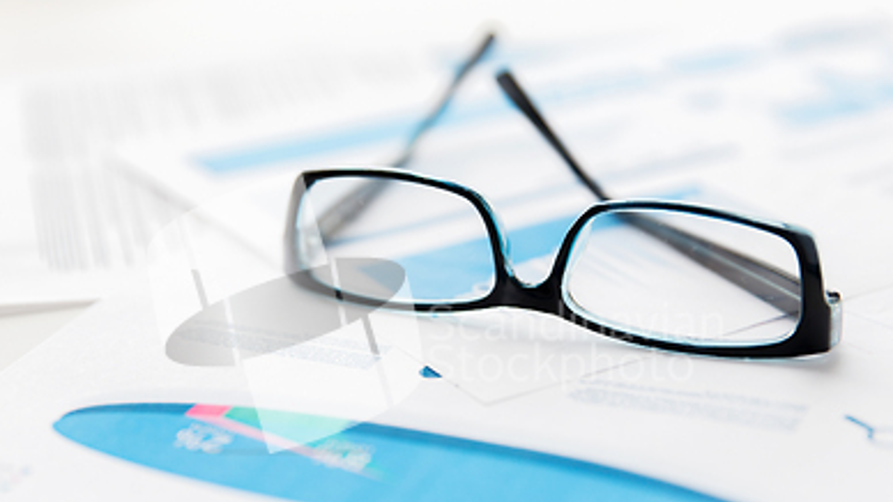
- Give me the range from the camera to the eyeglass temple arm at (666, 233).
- 39.2 centimeters
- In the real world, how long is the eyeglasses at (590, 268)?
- 14.3 centimeters
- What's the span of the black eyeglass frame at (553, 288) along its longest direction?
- 12.9 centimeters
